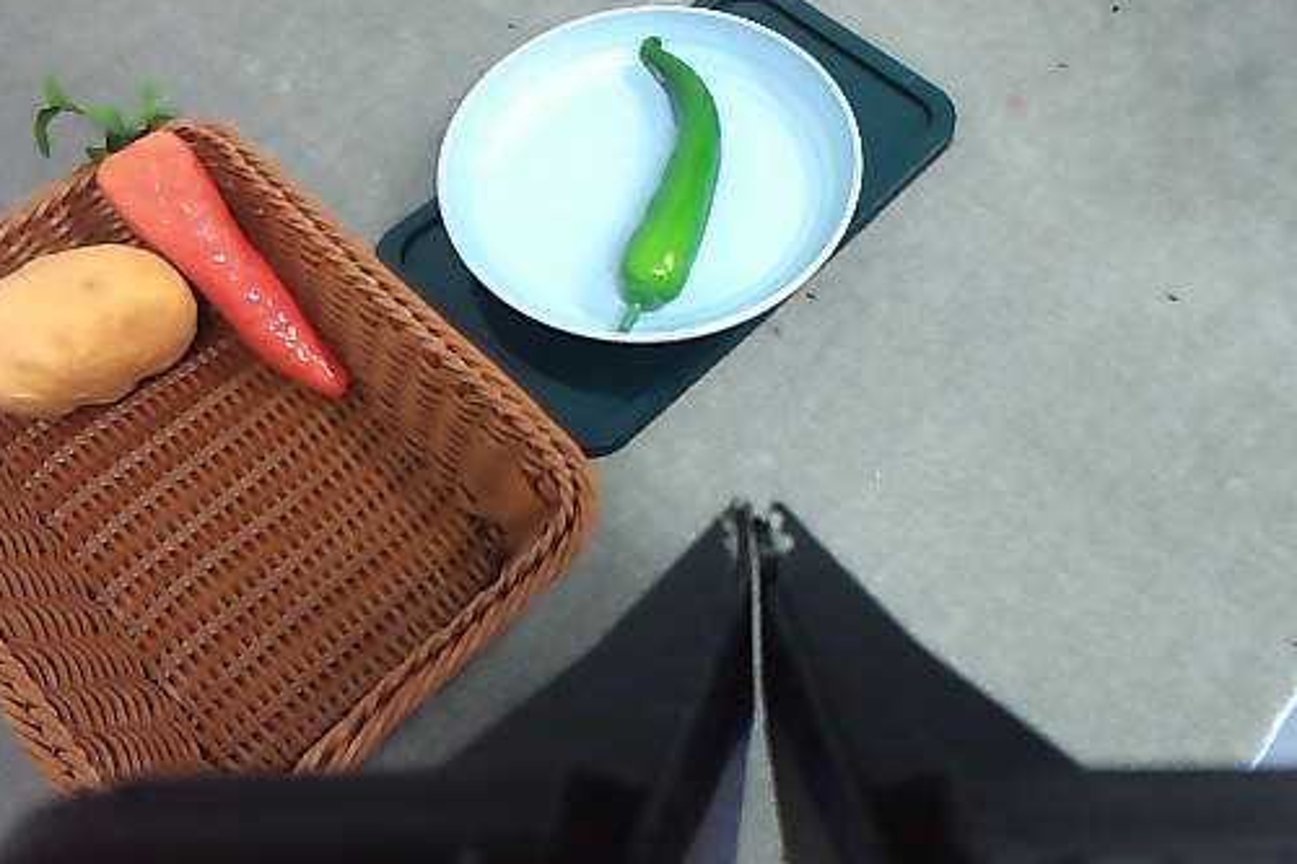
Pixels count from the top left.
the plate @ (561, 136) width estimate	20.0 cm
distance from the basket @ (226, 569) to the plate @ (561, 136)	25.6 cm
